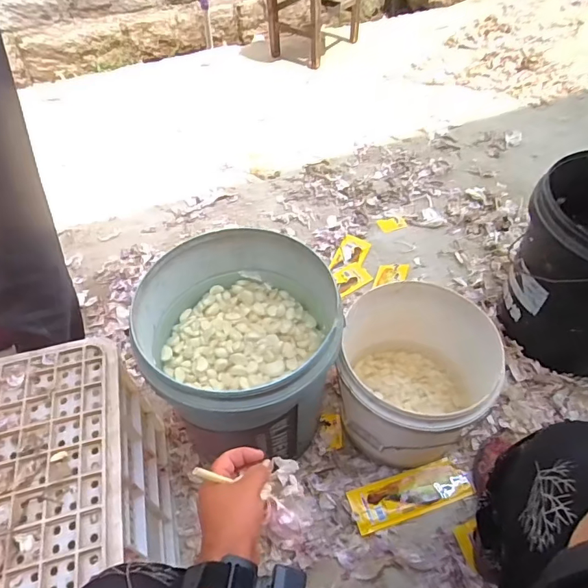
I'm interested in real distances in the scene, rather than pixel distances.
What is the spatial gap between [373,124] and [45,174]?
3.616ft

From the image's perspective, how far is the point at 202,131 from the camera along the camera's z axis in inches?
66.76

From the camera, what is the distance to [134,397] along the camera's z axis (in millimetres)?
746

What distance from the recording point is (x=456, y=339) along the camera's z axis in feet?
2.744

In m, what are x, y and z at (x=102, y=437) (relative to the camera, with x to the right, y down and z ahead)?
(-0.250, 0.187, 0.598)

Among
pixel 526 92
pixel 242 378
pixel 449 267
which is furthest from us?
pixel 526 92

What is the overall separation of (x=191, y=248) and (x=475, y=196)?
0.997 m

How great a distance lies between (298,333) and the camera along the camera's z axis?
78.6 cm

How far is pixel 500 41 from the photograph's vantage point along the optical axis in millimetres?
2203

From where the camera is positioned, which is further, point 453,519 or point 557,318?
point 557,318

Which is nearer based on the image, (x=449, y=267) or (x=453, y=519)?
(x=453, y=519)

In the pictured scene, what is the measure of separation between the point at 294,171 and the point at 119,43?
1.671m

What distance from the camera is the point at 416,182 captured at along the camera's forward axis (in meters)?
1.438

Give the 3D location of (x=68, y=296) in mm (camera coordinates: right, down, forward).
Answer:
(-378, 4, 770)

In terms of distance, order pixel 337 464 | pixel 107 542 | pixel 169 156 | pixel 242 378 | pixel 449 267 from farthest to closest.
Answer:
pixel 169 156 > pixel 449 267 > pixel 337 464 > pixel 242 378 > pixel 107 542

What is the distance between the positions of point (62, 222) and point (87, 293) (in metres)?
0.310

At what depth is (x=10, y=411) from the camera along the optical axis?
0.623 metres

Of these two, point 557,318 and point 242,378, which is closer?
point 242,378

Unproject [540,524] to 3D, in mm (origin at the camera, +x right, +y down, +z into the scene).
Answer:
(224, 209, 416)

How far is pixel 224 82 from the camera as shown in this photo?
2.008m

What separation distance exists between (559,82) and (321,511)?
6.904 feet

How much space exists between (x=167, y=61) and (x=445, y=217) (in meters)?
1.547

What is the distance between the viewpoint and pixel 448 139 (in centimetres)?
162.2
